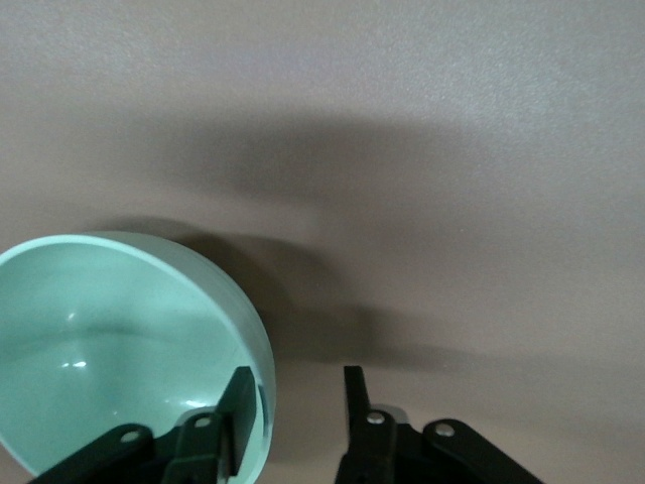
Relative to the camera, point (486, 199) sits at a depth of 158 mm.
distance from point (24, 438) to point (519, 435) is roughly 234 mm
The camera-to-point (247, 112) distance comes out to 163 mm.
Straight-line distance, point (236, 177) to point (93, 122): 71 mm.
